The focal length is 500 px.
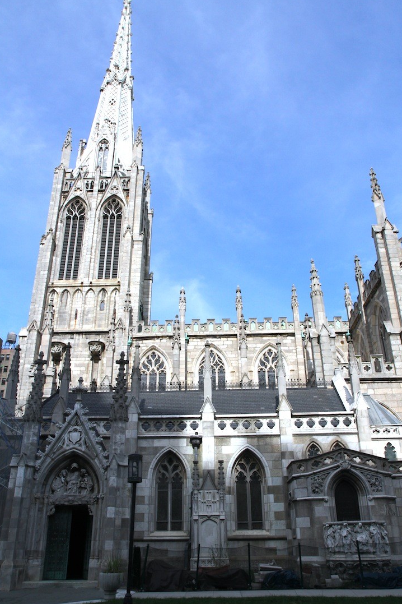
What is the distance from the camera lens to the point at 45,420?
19.0 meters

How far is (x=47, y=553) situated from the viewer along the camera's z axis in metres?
16.8

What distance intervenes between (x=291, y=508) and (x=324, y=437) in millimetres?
3127

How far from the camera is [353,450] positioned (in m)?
16.4

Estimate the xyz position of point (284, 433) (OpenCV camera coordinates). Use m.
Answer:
(3.15, 4.96, 18.78)

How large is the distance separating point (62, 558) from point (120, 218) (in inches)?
1273

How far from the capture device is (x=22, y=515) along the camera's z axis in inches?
647

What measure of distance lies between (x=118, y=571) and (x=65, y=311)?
28204mm

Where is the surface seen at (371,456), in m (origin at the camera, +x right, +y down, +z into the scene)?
(5.68, 5.15, 16.57)

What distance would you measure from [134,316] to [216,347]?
705cm

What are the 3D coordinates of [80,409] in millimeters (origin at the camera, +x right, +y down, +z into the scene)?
(-4299, 3848, 17870)

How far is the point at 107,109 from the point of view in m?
55.7

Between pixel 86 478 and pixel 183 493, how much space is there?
361cm

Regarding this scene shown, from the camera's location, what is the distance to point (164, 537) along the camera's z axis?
57.3 ft

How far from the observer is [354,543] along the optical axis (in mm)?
14861

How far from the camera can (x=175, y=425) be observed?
19.2 meters

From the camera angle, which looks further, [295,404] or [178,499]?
[295,404]

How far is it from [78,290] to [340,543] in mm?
30817

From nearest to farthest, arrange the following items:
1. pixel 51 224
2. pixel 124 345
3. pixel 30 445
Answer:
pixel 30 445, pixel 124 345, pixel 51 224

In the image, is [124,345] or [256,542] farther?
[124,345]

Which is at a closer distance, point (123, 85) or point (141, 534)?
point (141, 534)

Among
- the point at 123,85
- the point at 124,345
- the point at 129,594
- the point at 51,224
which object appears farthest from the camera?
the point at 123,85

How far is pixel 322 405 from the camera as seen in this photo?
22.2m
